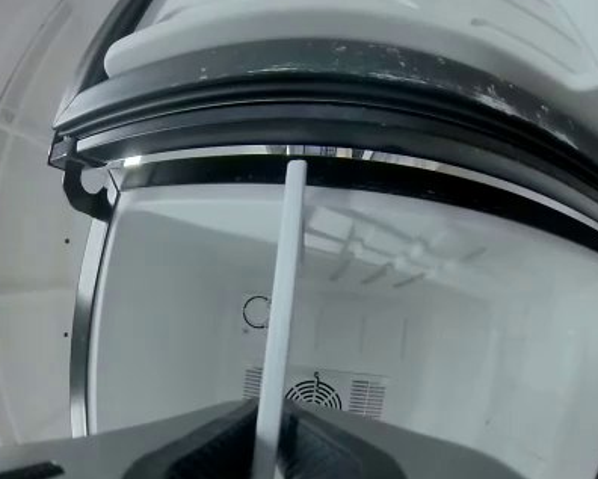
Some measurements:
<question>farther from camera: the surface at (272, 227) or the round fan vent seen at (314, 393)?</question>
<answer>The round fan vent seen at (314, 393).</answer>
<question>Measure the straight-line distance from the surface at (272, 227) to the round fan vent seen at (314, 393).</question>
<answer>Approximately 23.9 cm.</answer>
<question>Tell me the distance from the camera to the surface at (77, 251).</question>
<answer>Approximately 193.7 cm.</answer>
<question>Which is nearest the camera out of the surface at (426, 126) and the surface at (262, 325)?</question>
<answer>The surface at (426, 126).</answer>
